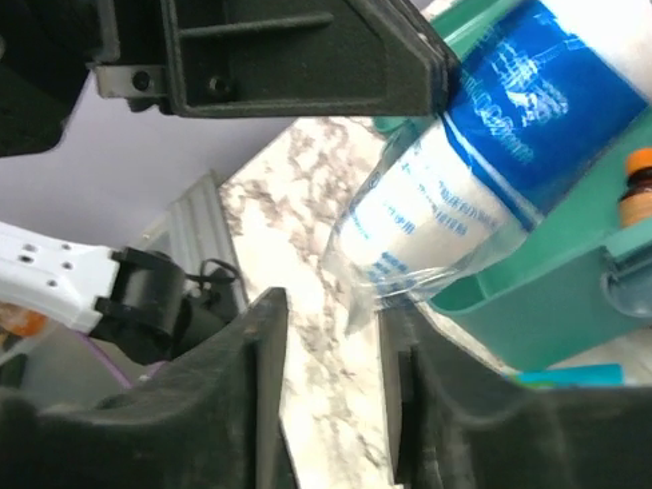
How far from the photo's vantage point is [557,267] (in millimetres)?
249

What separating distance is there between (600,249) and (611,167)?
0.597 ft

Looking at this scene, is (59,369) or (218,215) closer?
(218,215)

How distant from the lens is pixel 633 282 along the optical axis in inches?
9.51

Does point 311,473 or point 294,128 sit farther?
point 294,128

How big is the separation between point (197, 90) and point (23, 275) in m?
0.339

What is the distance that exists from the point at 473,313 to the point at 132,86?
193 mm

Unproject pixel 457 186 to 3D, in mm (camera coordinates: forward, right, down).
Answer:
(118, 30, -13)

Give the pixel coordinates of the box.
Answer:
[596,269]

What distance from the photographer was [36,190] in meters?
0.703

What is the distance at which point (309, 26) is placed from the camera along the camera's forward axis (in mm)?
135

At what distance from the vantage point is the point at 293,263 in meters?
0.561

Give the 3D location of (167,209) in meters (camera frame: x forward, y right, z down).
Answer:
(0.781, -0.230, -0.052)

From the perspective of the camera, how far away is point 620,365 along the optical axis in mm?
322

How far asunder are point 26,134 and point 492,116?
0.771 feet

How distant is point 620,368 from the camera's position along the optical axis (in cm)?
32.1

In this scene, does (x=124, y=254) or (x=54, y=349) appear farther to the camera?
(x=54, y=349)

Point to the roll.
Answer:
(529, 128)

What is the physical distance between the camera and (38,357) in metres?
0.798
